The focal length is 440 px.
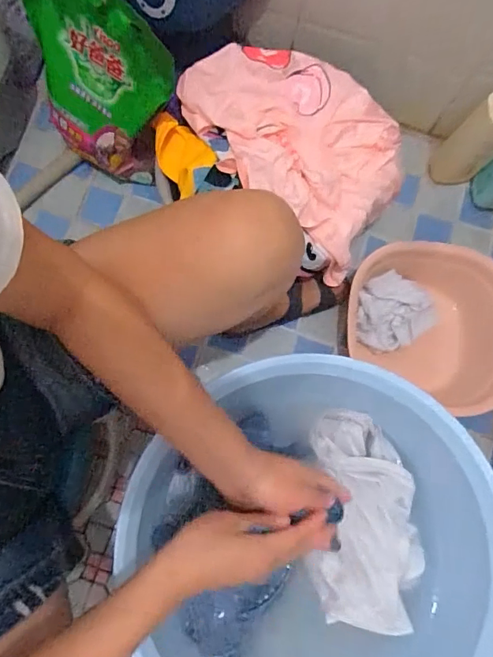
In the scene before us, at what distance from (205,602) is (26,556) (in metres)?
0.20

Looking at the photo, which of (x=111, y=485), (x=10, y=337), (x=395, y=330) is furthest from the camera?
(x=395, y=330)

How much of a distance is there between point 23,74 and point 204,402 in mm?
837

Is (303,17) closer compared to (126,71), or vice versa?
(126,71)

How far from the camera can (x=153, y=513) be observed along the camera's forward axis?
45.4cm

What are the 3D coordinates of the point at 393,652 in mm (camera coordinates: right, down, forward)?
(165, 366, 513)

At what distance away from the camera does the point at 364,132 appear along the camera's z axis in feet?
2.39

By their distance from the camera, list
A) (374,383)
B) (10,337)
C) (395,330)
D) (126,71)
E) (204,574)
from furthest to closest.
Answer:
(395,330) → (126,71) → (374,383) → (10,337) → (204,574)

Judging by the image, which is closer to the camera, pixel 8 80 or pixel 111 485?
pixel 111 485

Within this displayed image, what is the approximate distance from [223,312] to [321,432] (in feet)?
0.80

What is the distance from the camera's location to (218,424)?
14.77 inches

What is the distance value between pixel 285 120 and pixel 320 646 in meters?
0.72

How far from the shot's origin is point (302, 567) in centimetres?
52.1

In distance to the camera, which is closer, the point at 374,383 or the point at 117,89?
the point at 374,383

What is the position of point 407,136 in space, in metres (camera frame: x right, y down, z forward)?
(0.312, -0.375, 0.913)

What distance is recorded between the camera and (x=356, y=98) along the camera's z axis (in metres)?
0.73

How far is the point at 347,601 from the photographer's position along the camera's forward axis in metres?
0.49

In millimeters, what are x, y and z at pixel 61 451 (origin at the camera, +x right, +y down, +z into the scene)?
(-197, 132, 453)

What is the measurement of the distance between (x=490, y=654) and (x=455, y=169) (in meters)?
0.76

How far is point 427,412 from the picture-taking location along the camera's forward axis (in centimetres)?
49.8

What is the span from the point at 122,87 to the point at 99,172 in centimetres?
21.4

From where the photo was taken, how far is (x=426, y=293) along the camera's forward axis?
2.636 ft

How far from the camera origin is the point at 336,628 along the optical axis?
53.8cm
